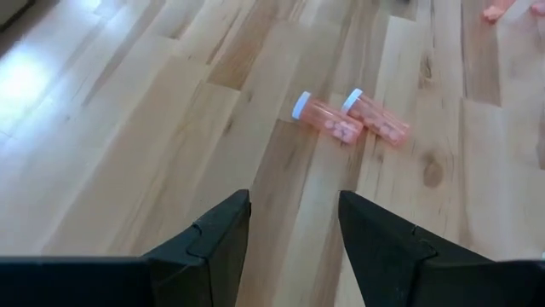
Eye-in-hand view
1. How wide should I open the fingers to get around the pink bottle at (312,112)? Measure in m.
0.025
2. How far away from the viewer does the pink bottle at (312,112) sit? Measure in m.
0.259
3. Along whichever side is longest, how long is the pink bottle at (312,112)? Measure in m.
0.065
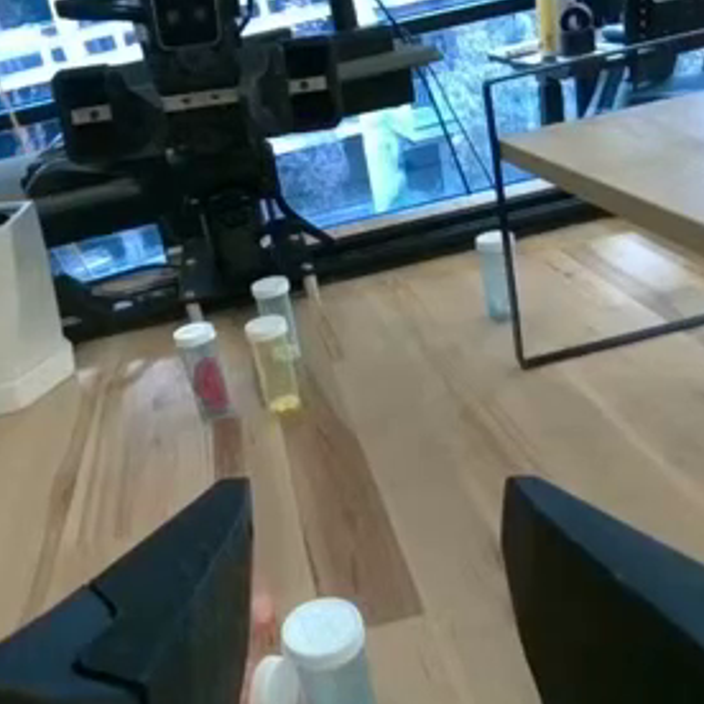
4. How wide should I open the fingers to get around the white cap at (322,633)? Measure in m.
0.026
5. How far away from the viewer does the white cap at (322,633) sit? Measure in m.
0.261
